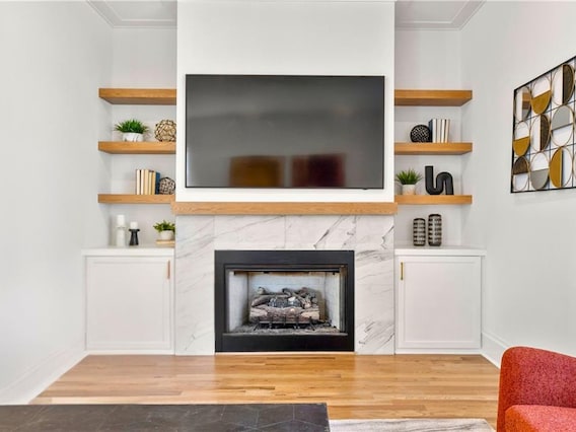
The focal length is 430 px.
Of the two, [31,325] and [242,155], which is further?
[242,155]

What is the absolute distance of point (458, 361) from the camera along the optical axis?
3.19 meters

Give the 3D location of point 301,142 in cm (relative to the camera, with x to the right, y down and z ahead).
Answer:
(11, -57, 334)

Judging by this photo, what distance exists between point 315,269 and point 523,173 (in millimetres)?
1598

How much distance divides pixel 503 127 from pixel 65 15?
3.23 m

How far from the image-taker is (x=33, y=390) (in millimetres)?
2640

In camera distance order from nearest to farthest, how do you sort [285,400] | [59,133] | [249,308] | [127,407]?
[127,407], [285,400], [59,133], [249,308]

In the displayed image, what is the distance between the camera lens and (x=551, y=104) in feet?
8.14

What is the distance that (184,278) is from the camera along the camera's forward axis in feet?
11.0

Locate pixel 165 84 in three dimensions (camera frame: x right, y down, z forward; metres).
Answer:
(-1.10, -1.19, 3.91)

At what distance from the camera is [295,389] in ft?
8.74

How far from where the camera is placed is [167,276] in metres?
3.38

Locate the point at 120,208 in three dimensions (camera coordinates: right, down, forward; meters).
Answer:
(-1.51, -0.07, 3.89)

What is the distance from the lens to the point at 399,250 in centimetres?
336

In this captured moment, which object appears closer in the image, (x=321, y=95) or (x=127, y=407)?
(x=127, y=407)

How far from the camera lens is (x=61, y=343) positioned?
119 inches

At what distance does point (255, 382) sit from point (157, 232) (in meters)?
1.72

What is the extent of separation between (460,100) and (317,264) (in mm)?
1888

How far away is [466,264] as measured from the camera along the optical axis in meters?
3.36

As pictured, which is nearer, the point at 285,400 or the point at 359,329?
the point at 285,400

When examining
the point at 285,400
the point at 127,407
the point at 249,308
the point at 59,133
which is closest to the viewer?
the point at 127,407

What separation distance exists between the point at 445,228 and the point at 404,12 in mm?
1893

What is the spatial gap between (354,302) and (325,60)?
6.27 ft
